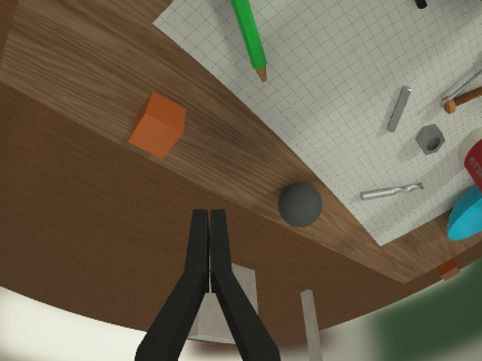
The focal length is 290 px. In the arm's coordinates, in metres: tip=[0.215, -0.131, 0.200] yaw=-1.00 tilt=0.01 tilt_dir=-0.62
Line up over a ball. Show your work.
Ball: pixel (299, 204)
Going straight down, the gripper lands at: (211, 88)
Gap right in the picture ≈ 0.075 m
Gap up in the picture ≈ -0.094 m
Picture right, in the arm's axes = (cos(yaw), sin(yaw)) = (cos(-1.00), sin(-1.00)) = (0.540, -0.841)
Picture up, in the arm's axes = (-sin(yaw), cos(yaw)) = (0.841, 0.540)
Move = gap right · picture right + gap up · picture up = 0.075 · (0.540, -0.841) + (-0.094) · (0.841, 0.540) = (-0.039, -0.114) m
Target = tip + move = (0.215, -0.131) + (-0.039, -0.114) = (0.176, -0.245) m
Distance to move = √((-0.039)² + (-0.114)²) = 0.120 m
Lined up before moving (within 0.02 m)? 0.120 ≥ 0.02, so no
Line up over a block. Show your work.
Block: pixel (157, 125)
Going straight down, the gripper lands at: (211, 88)
Gap right in the picture ≈ -0.035 m
Gap up in the picture ≈ -0.011 m
Picture right, in the arm's axes = (cos(yaw), sin(yaw)) = (cos(-1.00), sin(-1.00)) = (0.540, -0.841)
Picture up, in the arm's axes = (-sin(yaw), cos(yaw)) = (0.841, 0.540)
Move = gap right · picture right + gap up · picture up = -0.035 · (0.540, -0.841) + (-0.011) · (0.841, 0.540) = (-0.028, 0.023) m
Target = tip + move = (0.215, -0.131) + (-0.028, 0.023) = (0.187, -0.108) m
Distance to move = √((-0.028)² + 0.023²) = 0.036 m
Lined up before moving (within 0.02 m)? 0.036 ≥ 0.02, so no
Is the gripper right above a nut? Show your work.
Nut: pixel (426, 136)
Going straight down, the gripper lands at: (211, 88)
Gap right in the picture ≈ 0.195 m
Gap up in the picture ≈ -0.030 m
Picture right, in the arm's axes = (cos(yaw), sin(yaw)) = (cos(-1.00), sin(-1.00)) = (0.540, -0.841)
Picture up, in the arm's axes = (-sin(yaw), cos(yaw)) = (0.841, 0.540)
Move = gap right · picture right + gap up · picture up = 0.195 · (0.540, -0.841) + (-0.030) · (0.841, 0.540) = (0.080, -0.180) m
Target = tip + move = (0.215, -0.131) + (0.080, -0.180) = (0.295, -0.311) m
Distance to move = √(0.080² + (-0.180)²) = 0.197 m
Lined up (within 0.02 m)? 0.197 ≥ 0.02, so no
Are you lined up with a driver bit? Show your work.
Driver bit: pixel (399, 108)
Going straight down, the gripper lands at: (211, 88)
Gap right in the picture ≈ 0.153 m
Gap up in the picture ≈ -0.007 m
Picture right, in the arm's axes = (cos(yaw), sin(yaw)) = (cos(-1.00), sin(-1.00)) = (0.540, -0.841)
Picture up, in the arm's axes = (-sin(yaw), cos(yaw)) = (0.841, 0.540)
Move = gap right · picture right + gap up · picture up = 0.153 · (0.540, -0.841) + (-0.007) · (0.841, 0.540) = (0.077, -0.132) m
Target = tip + move = (0.215, -0.131) + (0.077, -0.132) = (0.292, -0.263) m
Distance to move = √(0.077² + (-0.132)²) = 0.153 m
Lined up (within 0.02 m)? 0.153 ≥ 0.02, so no
